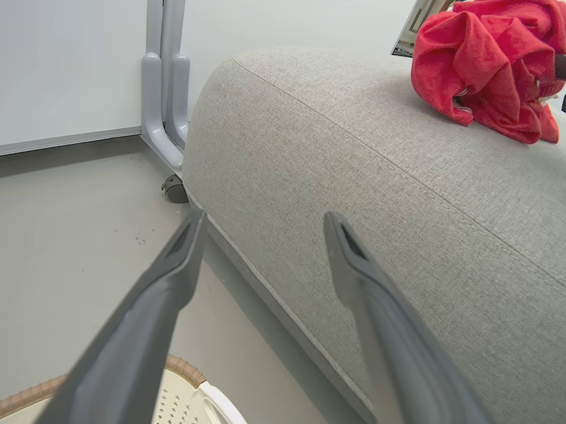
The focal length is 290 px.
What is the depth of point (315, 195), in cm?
28.6
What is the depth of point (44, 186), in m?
0.55
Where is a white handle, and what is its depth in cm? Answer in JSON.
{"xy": [221, 409], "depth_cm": 22.9}
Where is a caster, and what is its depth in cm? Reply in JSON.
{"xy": [173, 188], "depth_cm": 59.4}
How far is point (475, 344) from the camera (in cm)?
21.4
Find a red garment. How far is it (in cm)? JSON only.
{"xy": [490, 43], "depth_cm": 24.6}
